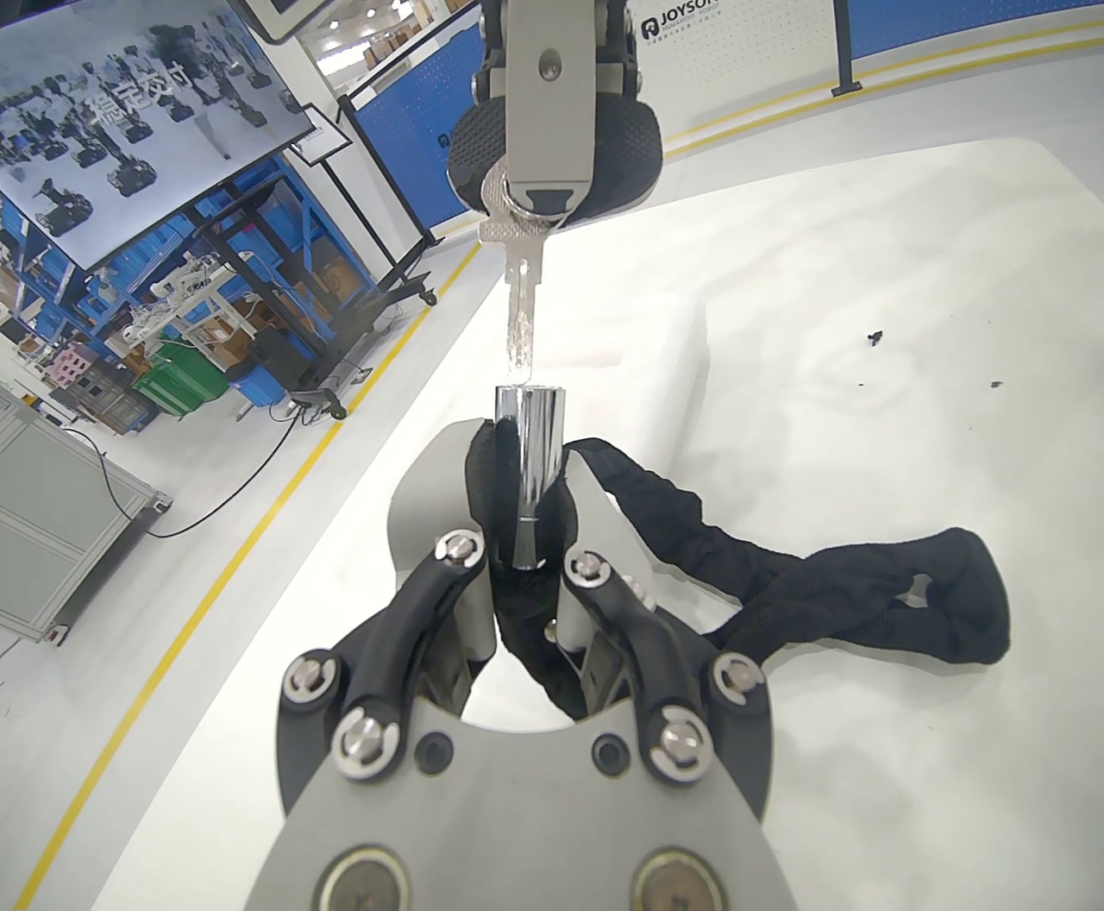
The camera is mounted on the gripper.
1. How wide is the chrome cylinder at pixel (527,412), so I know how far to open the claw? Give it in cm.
1.6 cm or so.
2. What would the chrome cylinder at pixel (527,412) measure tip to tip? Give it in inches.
Around 1.9 in long.
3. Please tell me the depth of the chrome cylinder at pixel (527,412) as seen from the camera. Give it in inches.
I'd say 4.4 in.
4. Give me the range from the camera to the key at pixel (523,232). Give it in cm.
About 10.9 cm from the camera.
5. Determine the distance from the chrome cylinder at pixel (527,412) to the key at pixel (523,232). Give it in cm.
About 4.8 cm apart.
